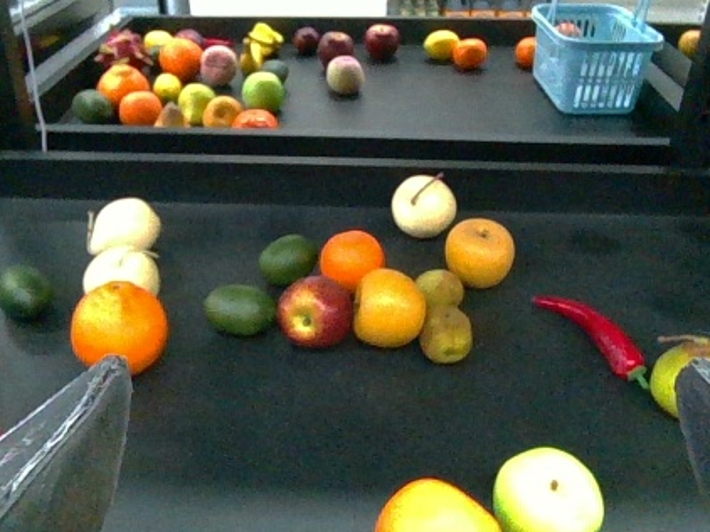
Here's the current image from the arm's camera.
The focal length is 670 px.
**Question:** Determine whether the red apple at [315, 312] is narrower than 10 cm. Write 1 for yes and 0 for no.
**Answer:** 1

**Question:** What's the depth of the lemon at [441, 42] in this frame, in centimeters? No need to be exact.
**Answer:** The lemon at [441, 42] sits about 158 cm away.

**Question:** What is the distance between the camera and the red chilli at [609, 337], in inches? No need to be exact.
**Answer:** I'd estimate 28 in.

